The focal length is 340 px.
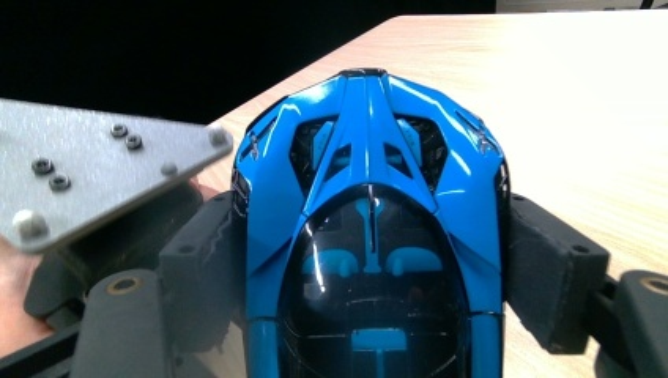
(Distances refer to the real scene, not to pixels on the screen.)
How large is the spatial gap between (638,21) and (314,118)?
450 millimetres

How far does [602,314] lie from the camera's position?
0.062m

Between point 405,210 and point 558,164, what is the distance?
0.226 metres

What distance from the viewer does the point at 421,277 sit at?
0.229ft

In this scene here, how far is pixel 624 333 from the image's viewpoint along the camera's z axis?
0.185ft

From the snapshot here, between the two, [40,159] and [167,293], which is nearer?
[167,293]

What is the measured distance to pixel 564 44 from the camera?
363 mm

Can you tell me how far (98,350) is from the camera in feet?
0.151

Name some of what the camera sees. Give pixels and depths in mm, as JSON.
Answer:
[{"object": "glossy blue toy car", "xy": [371, 196], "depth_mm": 70}]

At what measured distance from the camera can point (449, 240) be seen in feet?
0.233

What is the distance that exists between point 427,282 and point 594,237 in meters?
0.178

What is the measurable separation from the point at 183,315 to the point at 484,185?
6.7 centimetres

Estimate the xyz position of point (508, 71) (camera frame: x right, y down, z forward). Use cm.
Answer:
(18.7, -12.6, 36.2)

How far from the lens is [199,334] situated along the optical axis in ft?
0.214

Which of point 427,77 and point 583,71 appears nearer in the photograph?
point 583,71

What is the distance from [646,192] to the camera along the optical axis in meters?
0.202

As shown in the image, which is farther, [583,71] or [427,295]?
[583,71]

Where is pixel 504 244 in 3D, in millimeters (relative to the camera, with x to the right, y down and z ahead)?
(41, 13, 82)
